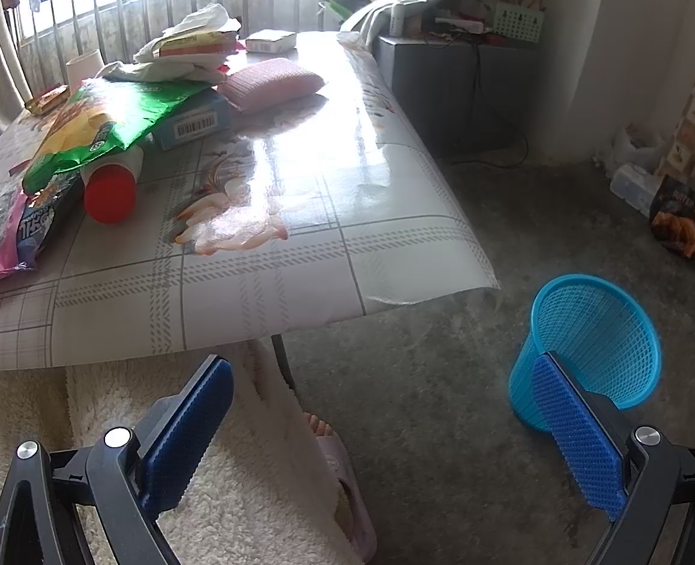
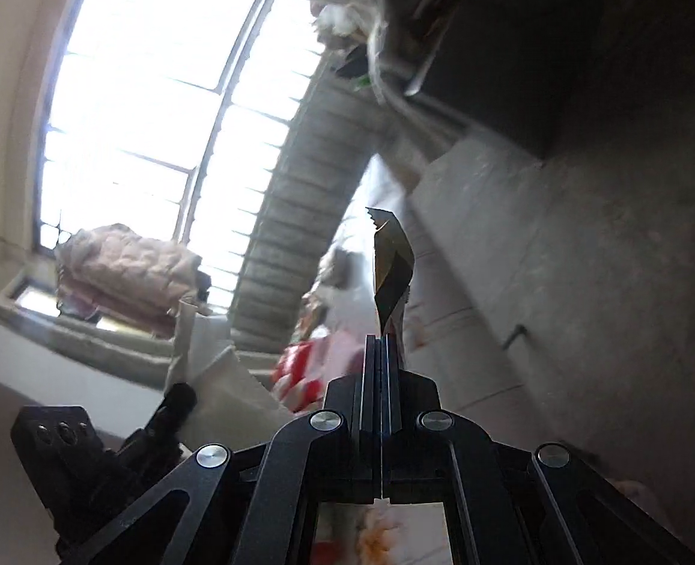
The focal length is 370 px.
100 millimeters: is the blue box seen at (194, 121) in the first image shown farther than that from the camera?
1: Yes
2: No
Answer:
1: Yes
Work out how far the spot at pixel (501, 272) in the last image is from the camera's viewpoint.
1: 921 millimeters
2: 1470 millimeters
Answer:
1: 921 millimeters
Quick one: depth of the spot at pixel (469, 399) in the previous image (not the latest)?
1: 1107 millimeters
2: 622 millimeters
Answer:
2: 622 millimeters
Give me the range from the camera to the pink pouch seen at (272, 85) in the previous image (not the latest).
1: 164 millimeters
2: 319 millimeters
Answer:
2: 319 millimeters
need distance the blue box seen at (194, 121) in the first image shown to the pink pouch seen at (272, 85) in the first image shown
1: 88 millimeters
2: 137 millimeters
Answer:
1: 88 millimeters
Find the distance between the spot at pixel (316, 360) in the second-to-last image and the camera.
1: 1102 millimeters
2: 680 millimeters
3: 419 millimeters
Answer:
2: 680 millimeters
